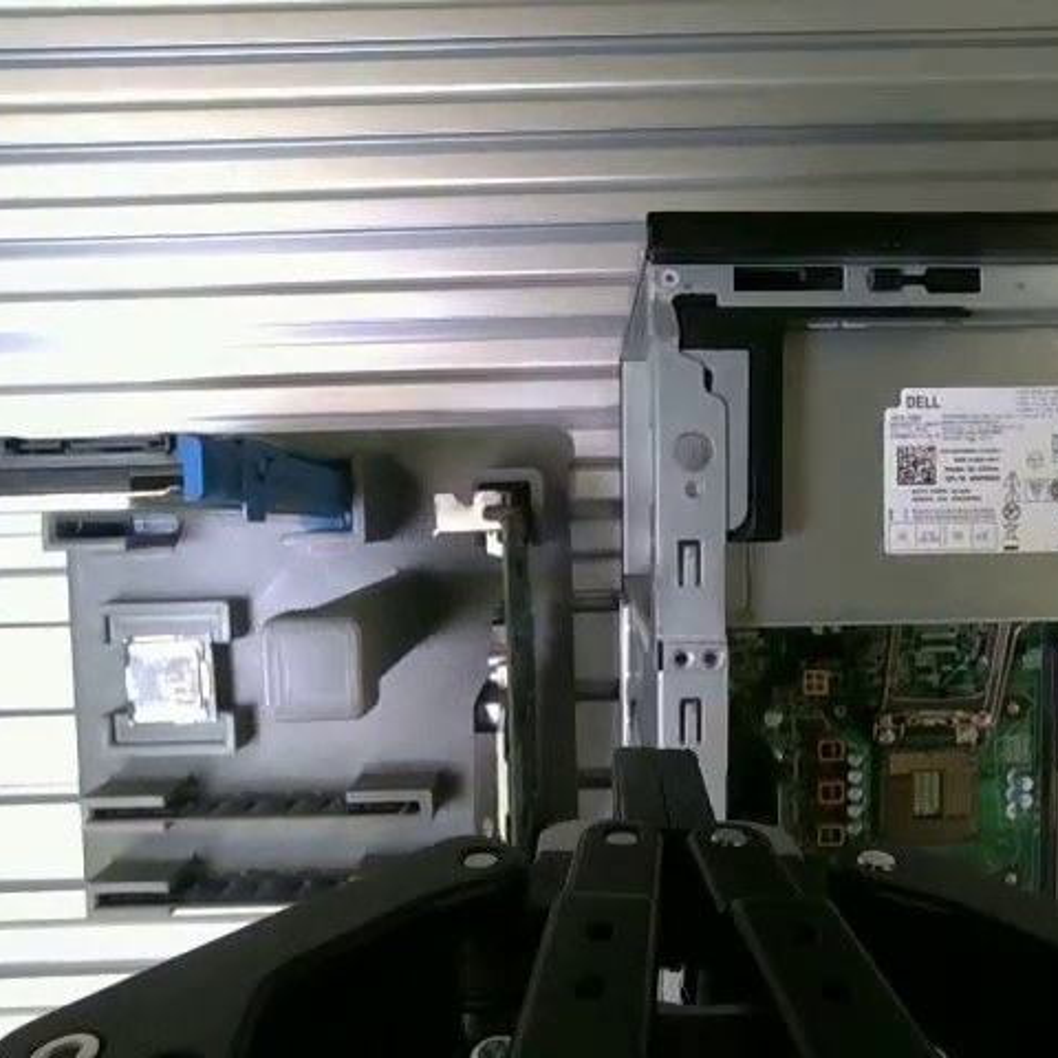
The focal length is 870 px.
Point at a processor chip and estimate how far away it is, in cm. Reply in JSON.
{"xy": [166, 682], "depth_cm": 35.9}
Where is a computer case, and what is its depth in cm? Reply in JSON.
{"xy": [671, 554], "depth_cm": 20.8}
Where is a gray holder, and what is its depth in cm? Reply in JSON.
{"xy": [397, 730], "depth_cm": 37.2}
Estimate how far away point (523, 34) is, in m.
0.368
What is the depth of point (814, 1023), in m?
0.077
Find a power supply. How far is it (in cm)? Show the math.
Position in the image: (990, 472)
Opposite edges: (979, 317), (985, 619)
Span in pixels = √((985 − 979)² + (619 − 317)²) = 302 px
Physical span ≈ 7.8 cm
Distance = focal length × physical span / span in pixels = 870 × 7.8 / 302 = 22.5 cm
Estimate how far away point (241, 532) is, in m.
0.368
